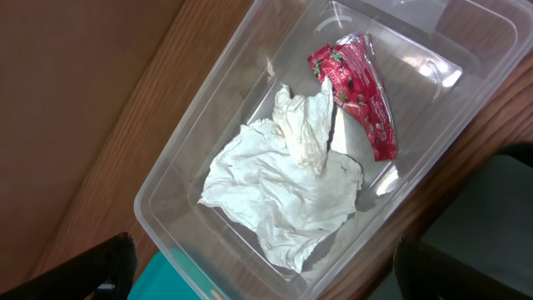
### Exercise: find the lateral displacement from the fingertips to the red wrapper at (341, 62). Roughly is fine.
right by 0.08 meters

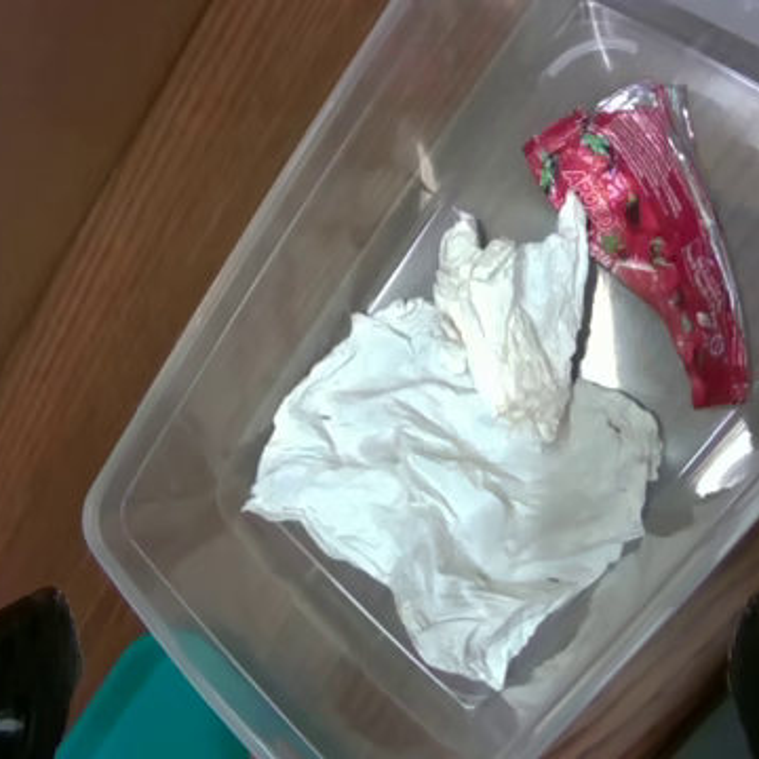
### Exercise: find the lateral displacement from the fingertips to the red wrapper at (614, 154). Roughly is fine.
right by 0.09 meters

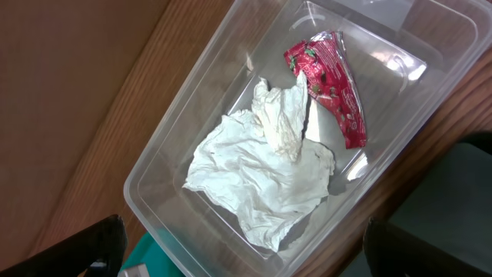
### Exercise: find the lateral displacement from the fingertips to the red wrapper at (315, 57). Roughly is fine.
right by 0.08 meters

